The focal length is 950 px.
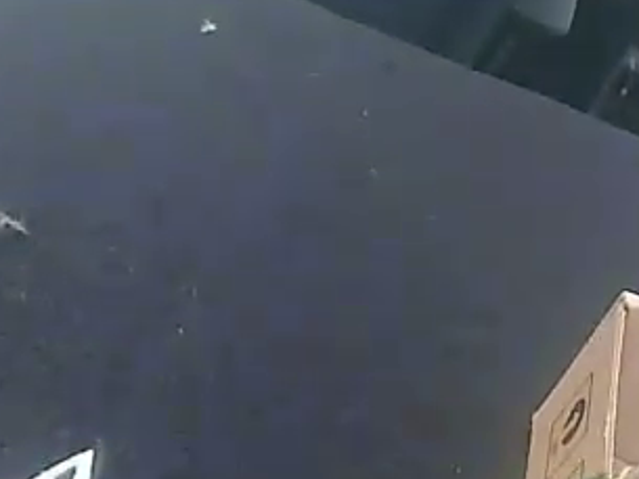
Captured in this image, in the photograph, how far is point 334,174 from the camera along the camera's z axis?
1.133 feet

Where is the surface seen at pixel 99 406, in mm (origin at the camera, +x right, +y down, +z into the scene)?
(-56, 43, 236)

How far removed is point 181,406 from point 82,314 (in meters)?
0.039

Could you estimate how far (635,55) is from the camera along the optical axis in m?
1.757

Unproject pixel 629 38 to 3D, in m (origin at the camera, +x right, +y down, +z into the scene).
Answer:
(0.521, -0.337, 1.736)

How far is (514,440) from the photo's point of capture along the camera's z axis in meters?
0.277

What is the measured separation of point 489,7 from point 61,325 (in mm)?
491

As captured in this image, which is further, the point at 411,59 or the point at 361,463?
the point at 411,59

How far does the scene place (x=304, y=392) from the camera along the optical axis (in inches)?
10.37

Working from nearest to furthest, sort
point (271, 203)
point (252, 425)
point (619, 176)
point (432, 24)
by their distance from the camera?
1. point (252, 425)
2. point (271, 203)
3. point (619, 176)
4. point (432, 24)

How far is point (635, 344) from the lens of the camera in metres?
0.226

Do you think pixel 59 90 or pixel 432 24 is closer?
pixel 59 90

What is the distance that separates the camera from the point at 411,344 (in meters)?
0.293

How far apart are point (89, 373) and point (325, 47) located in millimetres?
213

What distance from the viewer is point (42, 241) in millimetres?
272

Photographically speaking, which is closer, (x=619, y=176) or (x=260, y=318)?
(x=260, y=318)

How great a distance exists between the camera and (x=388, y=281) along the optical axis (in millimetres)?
311

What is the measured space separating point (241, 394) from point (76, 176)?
0.095 m

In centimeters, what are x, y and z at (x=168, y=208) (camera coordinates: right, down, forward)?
(-4.8, -1.0, 30.2)

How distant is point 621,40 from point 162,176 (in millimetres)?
1565

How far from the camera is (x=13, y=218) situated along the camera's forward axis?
27.6 cm

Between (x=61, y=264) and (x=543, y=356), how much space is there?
15.3 centimetres

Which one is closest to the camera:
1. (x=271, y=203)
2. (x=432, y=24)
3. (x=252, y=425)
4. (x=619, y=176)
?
(x=252, y=425)
